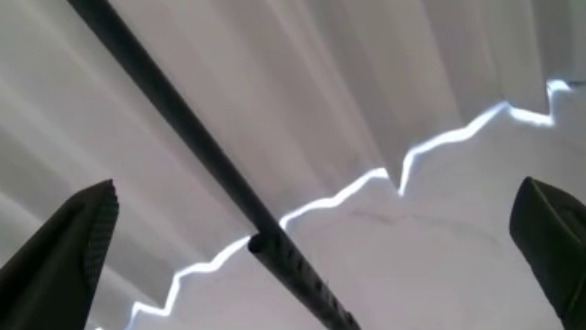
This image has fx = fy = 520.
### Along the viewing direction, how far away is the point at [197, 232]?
1.5 metres.

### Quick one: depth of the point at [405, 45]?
1.3 metres.

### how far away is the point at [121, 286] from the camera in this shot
1.5 metres.

